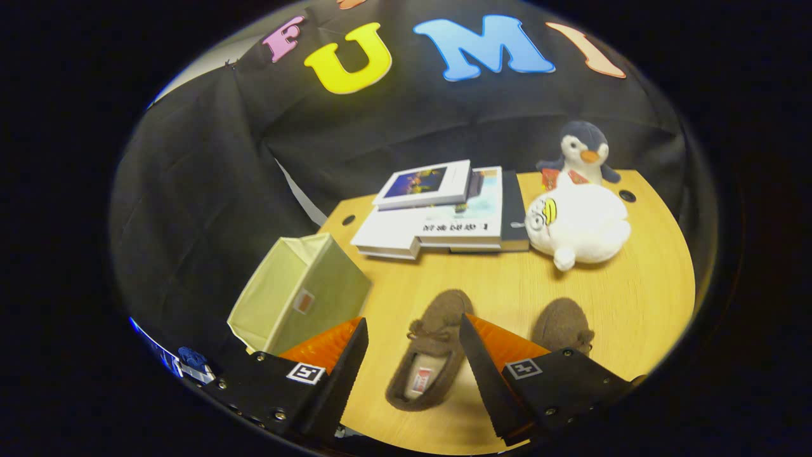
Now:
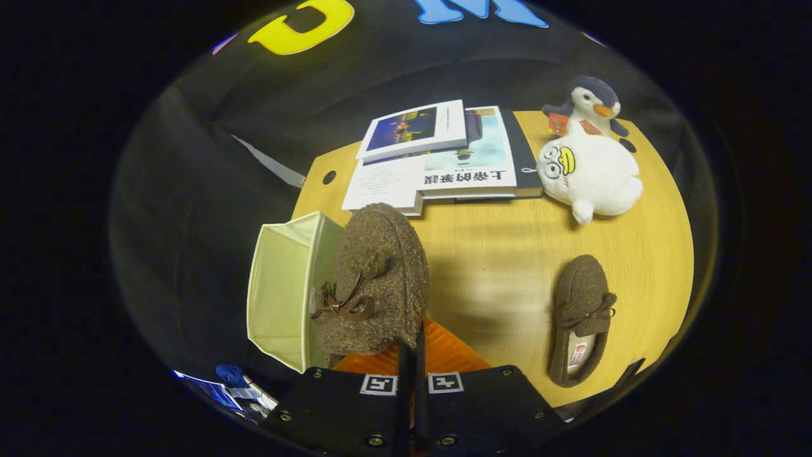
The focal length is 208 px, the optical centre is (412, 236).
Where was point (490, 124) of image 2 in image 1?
[490, 183]
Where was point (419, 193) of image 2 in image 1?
[416, 238]
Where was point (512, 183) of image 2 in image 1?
[497, 233]
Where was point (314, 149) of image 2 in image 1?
[340, 192]
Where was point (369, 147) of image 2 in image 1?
[385, 196]
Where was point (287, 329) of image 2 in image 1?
[266, 328]
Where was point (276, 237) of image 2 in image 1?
[286, 249]
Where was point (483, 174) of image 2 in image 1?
[472, 225]
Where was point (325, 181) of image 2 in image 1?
[344, 223]
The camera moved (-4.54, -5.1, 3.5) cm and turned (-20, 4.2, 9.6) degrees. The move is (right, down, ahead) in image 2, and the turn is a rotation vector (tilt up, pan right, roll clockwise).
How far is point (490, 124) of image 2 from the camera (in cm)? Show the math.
In image 1: (490, 183)
Lens distortion: too large to triangulate
Depth by eye ~ 33.9 cm
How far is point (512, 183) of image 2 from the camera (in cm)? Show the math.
In image 1: (497, 233)
Lens distortion: too large to triangulate
Depth by eye ~ 28.1 cm
